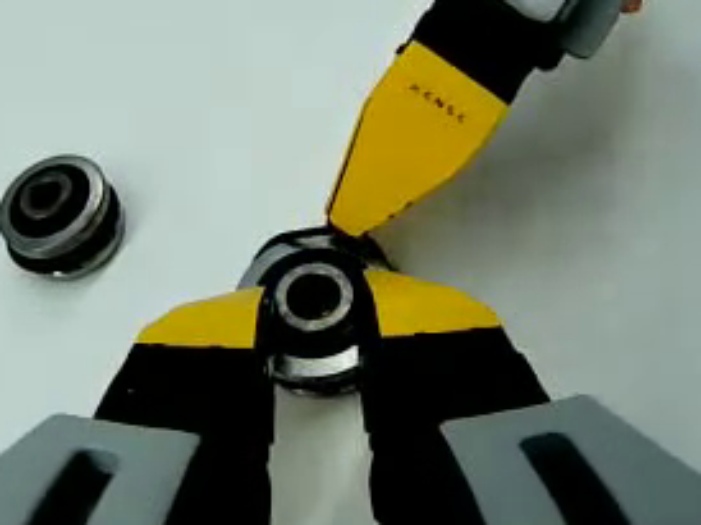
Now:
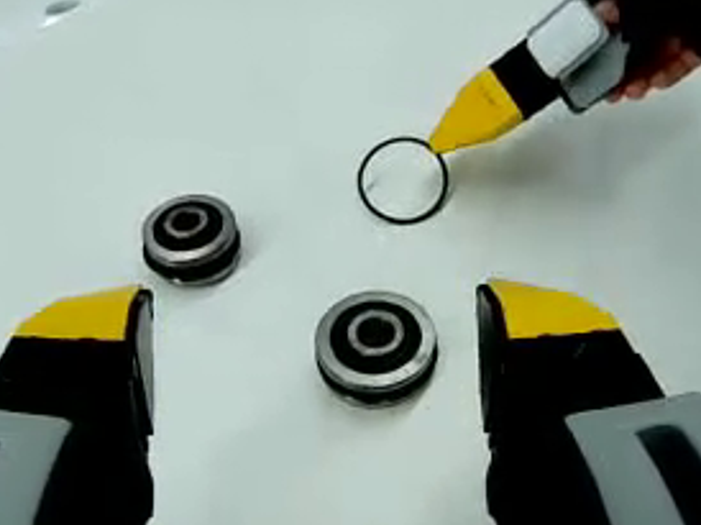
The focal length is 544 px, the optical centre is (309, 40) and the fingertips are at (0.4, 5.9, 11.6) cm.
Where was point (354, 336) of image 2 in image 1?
[285, 308]
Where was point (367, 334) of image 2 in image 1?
[301, 301]
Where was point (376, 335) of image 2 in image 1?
[314, 302]
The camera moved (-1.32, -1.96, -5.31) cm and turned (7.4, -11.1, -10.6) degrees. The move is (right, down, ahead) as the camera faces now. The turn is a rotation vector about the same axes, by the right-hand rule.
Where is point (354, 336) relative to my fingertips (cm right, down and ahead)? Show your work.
Match in image 1: (285, 308)
Lens distortion: too large to triangulate
Estimated depth ≈ 16.2 cm
Right of the camera ≈ 1.5 cm
Down from the camera ≈ 9.9 cm
From the fingertips = (right, down, depth) - fingertips = (1.5, 9.9, 16.2) - (0.4, 5.9, 11.6) = (1.1, 4.0, 4.6) cm
Between the fingers? no
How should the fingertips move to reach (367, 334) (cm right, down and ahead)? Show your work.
Match in image 1: (301, 301)
Lens distortion: too large to triangulate
Estimated depth ≈ 16.4 cm
Right of the camera ≈ 1.9 cm
Down from the camera ≈ 9.9 cm
From the fingertips = (right, down, depth) - fingertips = (1.9, 9.9, 16.4) - (0.4, 5.9, 11.6) = (1.5, 4.0, 4.8) cm
Between the fingers? no
